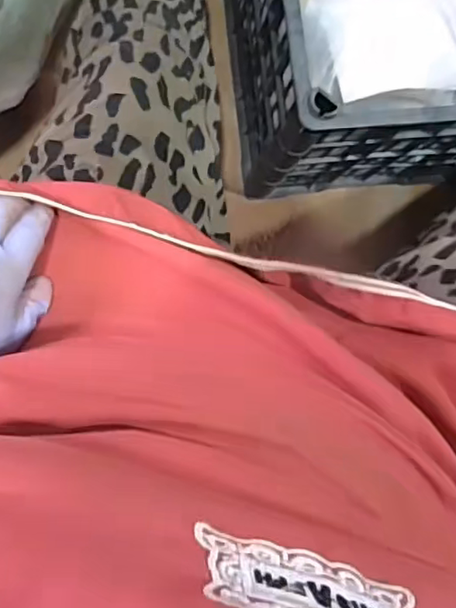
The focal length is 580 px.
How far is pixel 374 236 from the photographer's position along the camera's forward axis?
838mm

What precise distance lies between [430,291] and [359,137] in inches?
7.97

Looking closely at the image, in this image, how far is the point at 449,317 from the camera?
17.87 inches

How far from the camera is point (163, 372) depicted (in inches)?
11.73

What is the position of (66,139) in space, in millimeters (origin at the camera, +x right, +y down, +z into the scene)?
(-130, -133, 442)

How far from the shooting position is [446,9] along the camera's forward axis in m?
0.562

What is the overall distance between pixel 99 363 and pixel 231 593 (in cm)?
17.6

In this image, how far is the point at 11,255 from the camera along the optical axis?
361 millimetres

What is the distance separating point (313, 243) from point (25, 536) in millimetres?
717

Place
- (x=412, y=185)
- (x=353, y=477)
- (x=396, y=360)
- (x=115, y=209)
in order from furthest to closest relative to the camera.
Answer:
(x=412, y=185), (x=396, y=360), (x=115, y=209), (x=353, y=477)

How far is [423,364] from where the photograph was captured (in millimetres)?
448

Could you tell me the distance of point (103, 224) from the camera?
1.330 ft

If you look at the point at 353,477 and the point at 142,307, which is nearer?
the point at 353,477

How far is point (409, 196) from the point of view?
837 millimetres

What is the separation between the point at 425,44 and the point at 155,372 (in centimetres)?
44.8

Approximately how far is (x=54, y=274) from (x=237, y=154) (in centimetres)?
46.3

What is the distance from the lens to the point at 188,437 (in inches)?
9.66

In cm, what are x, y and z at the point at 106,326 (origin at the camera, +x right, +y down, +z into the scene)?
(-7.7, 1.3, 35.4)

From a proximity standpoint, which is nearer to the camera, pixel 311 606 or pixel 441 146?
pixel 311 606

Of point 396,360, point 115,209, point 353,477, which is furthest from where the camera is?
point 396,360

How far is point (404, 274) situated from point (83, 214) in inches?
11.64

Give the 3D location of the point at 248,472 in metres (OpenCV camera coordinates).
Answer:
(0.007, 0.065, 0.232)

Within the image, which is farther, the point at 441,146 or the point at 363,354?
the point at 441,146
